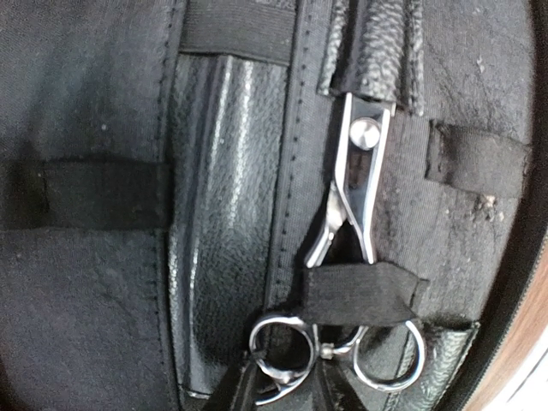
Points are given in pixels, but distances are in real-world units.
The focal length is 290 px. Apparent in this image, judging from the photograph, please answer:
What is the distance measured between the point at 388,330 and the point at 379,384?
0.020m

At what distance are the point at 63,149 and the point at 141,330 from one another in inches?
2.49

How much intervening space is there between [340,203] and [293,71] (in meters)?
0.038

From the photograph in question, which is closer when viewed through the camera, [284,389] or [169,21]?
[169,21]

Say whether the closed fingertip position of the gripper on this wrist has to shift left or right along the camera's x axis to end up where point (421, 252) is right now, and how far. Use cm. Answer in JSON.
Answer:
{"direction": "right", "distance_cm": 4.2}

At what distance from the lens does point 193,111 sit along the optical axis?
7.3cm

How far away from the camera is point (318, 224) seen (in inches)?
3.16

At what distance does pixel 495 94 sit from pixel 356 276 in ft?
0.239

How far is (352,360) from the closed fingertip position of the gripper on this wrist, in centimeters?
2.4

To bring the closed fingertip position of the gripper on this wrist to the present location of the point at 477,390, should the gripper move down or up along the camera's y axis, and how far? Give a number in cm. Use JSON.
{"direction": "down", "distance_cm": 4.0}

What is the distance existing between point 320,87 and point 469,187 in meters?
0.050

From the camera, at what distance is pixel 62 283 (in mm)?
74

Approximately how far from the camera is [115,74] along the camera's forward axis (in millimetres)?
64

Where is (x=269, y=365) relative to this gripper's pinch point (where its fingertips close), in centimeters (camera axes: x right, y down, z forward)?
(-0.5, -0.3, -0.7)

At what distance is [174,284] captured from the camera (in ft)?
0.274

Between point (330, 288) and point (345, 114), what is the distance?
0.048m

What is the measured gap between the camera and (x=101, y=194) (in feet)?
0.228

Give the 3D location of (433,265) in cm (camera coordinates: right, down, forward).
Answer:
(4.8, 1.6, 8.1)

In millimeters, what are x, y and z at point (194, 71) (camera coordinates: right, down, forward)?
(-24, -40, 72)

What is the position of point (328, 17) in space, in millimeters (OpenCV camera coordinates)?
(13, -56, 68)

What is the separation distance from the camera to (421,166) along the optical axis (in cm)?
7.6

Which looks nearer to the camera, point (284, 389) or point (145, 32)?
point (145, 32)

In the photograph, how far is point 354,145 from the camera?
74 millimetres

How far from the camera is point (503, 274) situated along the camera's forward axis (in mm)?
79
